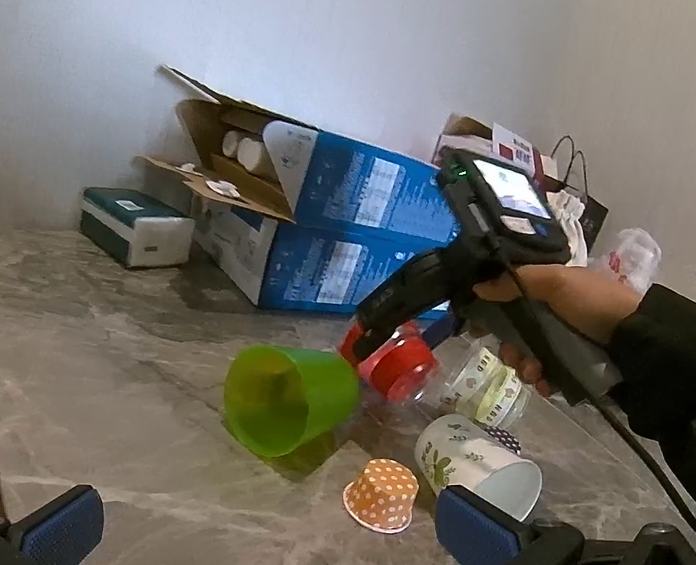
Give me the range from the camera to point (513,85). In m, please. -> Seen from the camera, point (513,85) lies at a depth of 0.997 metres.
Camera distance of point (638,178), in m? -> The camera is separated from point (638,178) by 0.987 metres.
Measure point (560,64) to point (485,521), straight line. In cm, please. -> The segment joining point (560,64) and point (485,521) has a length of 121.1 centimetres.
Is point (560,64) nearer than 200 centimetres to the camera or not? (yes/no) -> Yes.
